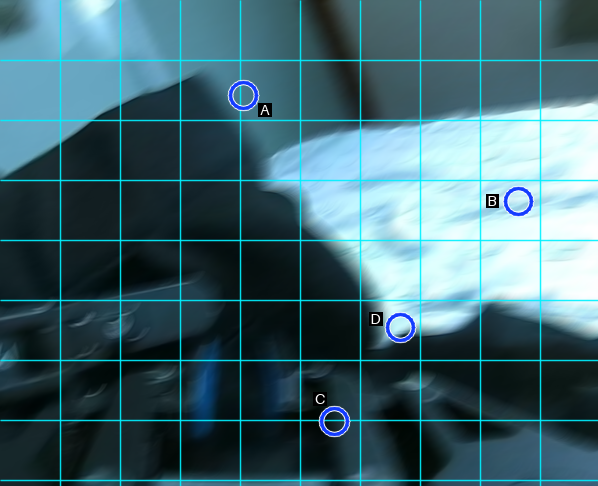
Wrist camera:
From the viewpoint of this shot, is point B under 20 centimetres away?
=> nope
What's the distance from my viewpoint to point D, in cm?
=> Close to 32.5 centimetres.
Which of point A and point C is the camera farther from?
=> Point A is farther.
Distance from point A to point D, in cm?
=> I get 118.3 centimetres.
